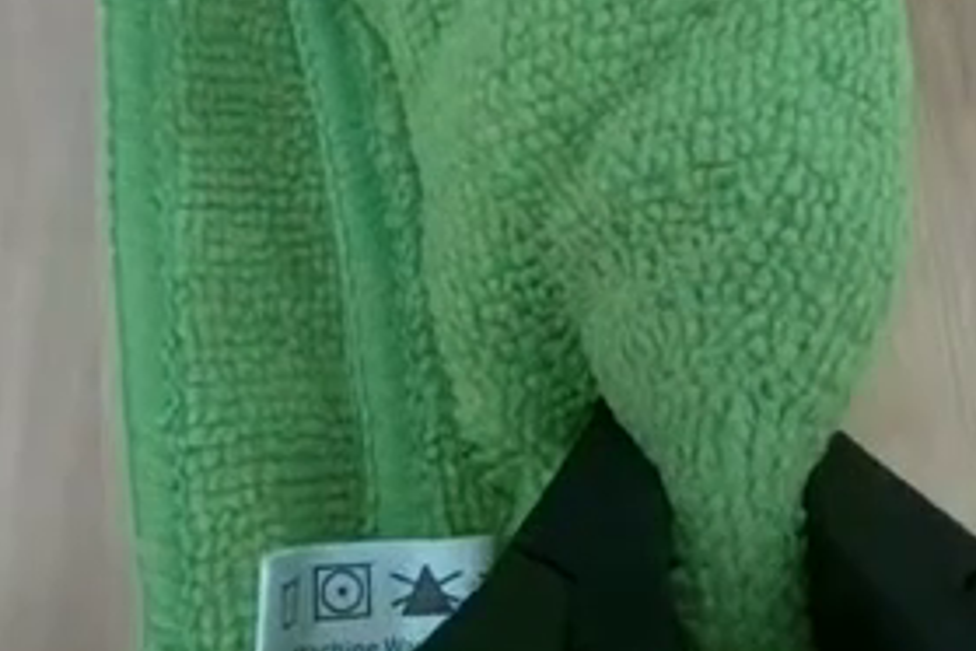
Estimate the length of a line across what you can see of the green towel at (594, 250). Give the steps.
Actual size ~ 8.0 cm
Opposite edges: (118, 278), (903, 233)
Size in pixels = sqrt((903 - 118)**2 + (278 - 233)**2) = 786 px
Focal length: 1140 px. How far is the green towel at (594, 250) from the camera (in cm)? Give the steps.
Depth = focal length * actual size / size in pixels = 1140 * 8.0 / 786 = 11.6 cm
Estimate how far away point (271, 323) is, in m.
0.12
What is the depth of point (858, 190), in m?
0.10
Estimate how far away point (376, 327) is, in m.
0.12
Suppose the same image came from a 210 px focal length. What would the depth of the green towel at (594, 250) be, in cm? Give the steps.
Depth = focal length * actual size / size in pixels = 210 * 8.0 / 786 = 2.1 cm
